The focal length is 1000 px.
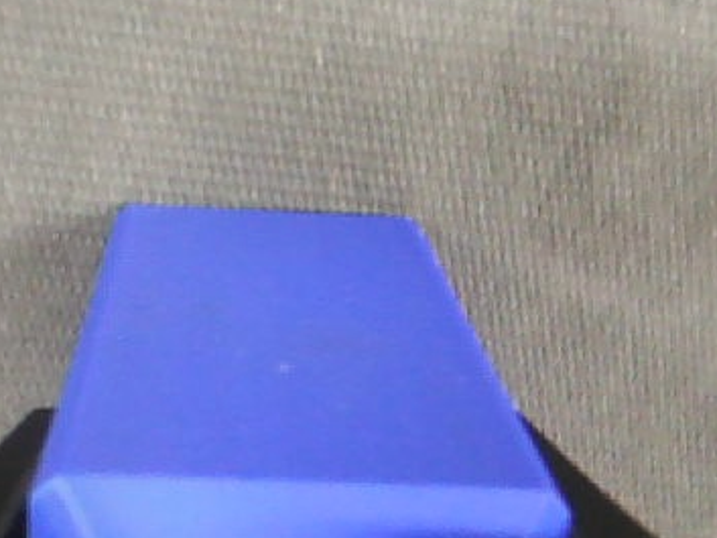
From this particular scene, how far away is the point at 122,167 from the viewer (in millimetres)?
154

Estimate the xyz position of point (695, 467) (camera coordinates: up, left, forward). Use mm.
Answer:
(-35, -60, 187)

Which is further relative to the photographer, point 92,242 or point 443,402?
point 92,242

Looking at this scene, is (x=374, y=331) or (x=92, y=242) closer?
(x=374, y=331)

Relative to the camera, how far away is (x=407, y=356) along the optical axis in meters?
0.117

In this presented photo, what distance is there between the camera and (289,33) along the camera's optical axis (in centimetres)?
15.0

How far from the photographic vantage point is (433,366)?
0.115 metres

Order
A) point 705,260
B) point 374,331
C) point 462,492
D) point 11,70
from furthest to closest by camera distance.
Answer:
point 705,260 > point 11,70 > point 374,331 > point 462,492

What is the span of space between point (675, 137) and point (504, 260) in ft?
0.108

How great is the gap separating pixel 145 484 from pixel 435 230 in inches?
3.43

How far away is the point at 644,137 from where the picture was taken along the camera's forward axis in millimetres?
163

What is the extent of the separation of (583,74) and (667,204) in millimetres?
26

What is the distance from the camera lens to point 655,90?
161 millimetres

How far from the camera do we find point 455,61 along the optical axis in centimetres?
15.5

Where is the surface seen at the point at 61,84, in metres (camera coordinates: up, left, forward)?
(0.028, 0.045, 0.148)

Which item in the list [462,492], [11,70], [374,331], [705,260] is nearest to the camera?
[462,492]

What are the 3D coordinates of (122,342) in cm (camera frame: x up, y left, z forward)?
(-0.8, 2.6, 11.1)

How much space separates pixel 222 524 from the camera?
0.089 metres

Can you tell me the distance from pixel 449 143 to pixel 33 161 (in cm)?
6.5

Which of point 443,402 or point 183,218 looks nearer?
point 443,402

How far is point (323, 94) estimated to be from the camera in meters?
0.154

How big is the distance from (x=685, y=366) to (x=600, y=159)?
0.041 meters

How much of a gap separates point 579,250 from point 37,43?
0.092 metres
